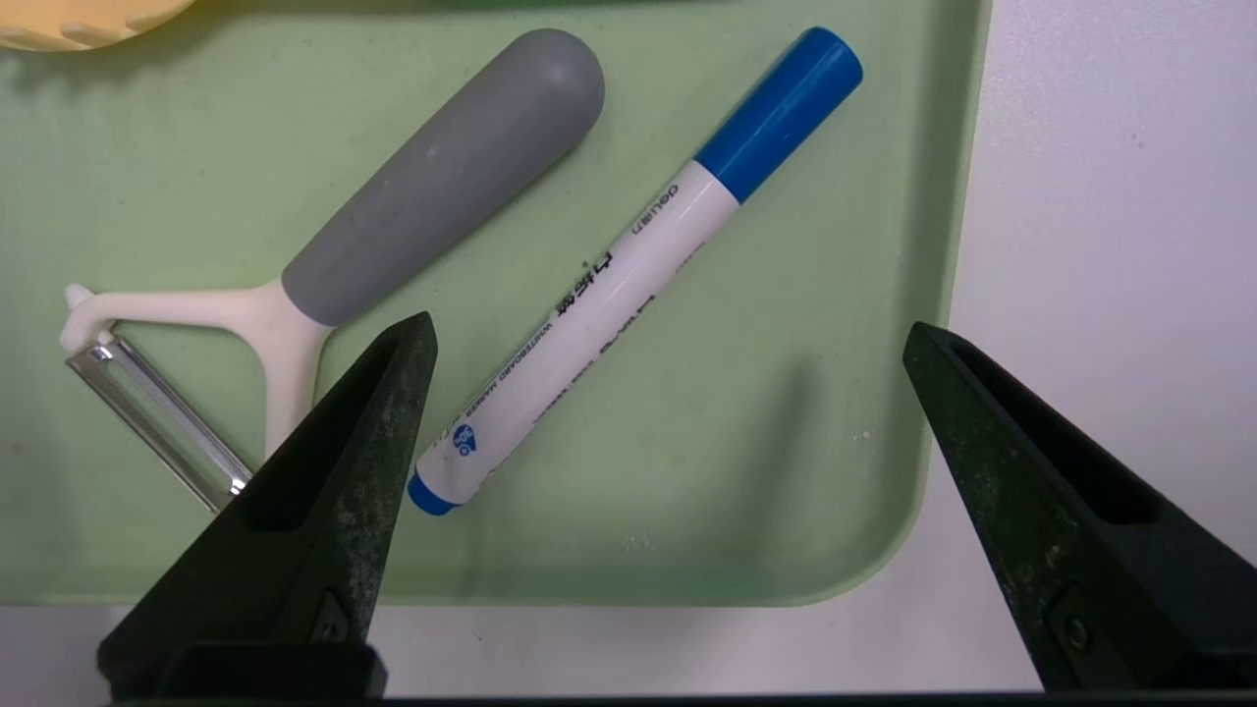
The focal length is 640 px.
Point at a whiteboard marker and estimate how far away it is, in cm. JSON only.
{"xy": [629, 274], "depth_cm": 14.5}
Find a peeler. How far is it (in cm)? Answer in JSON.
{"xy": [431, 196], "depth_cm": 13.8}
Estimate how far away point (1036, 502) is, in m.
0.084
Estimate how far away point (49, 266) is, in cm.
15.8
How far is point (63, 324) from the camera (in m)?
0.163
